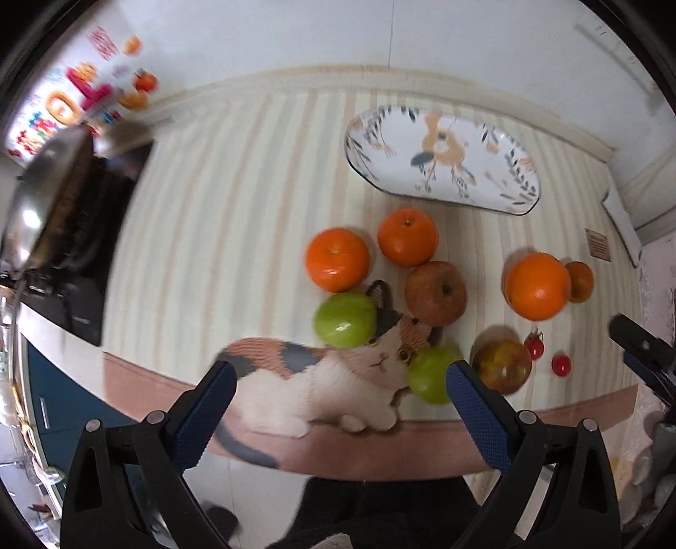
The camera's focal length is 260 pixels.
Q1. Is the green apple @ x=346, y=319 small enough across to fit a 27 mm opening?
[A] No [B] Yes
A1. A

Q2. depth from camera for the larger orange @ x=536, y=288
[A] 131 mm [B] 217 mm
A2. B

